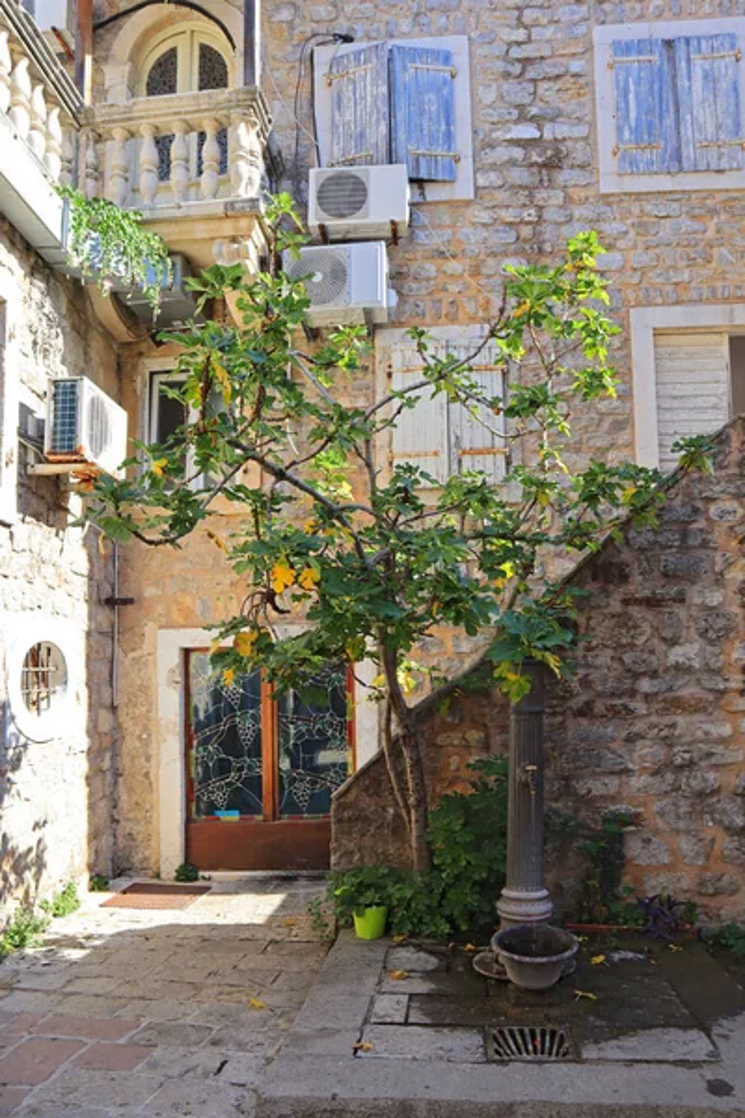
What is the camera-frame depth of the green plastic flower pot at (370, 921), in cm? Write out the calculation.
Opposite edges: (371, 905), (371, 940)
True size parallel to the image plane ~ 18.5 cm
Size in pixels = 940 - 905 = 35 px
Focal length ~ 950 px
Distance = focal length * true size / size in pixels = 950 * 18.5 / 35 = 502.1 cm
